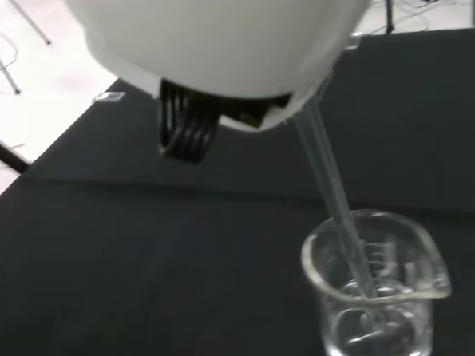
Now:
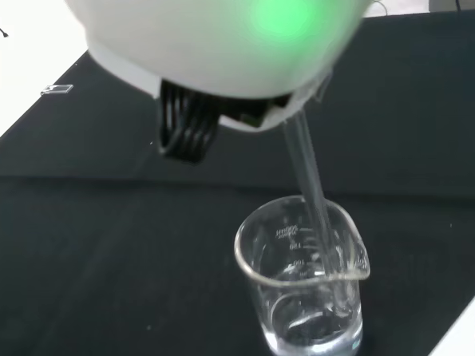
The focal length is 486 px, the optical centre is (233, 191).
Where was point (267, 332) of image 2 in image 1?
[329, 346]
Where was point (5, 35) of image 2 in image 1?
[49, 42]
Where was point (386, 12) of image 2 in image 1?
[425, 27]
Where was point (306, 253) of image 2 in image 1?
[372, 268]
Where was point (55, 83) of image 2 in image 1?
[107, 90]
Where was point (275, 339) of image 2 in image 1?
[338, 354]
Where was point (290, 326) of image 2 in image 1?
[352, 341]
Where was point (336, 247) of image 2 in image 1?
[406, 264]
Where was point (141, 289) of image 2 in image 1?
[196, 296]
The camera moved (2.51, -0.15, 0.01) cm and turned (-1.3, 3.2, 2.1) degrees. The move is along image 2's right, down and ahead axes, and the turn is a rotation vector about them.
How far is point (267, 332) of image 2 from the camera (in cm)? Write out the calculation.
In image 1: (329, 346)
Lens distortion: small
Corrected for the turn = (329, 346) rotated by (1.3, -3.2, -2.1) degrees = (306, 329)
Parallax in x = 306 - 267 = 39 px
Pixels from centre = 306 - 233 = 73 px
Depth = (focal length * move right - pixels from centre * move ahead) / parallax = (486 * 2.51 - 73 * 0.01) / 39 = (1219.86 - 0.73) / 39 = 1219.13 / 39 = 31.3 cm
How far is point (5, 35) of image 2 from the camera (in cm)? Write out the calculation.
In image 1: (49, 42)
Lens distortion: small
Corrected for the turn = (49, 42) rotated by (1.3, -3.2, -2.1) degrees = (10, 34)
Parallax in x = 10 - 5 = 5 px, too small to triangulate
Depth by eye: about 307.8 cm
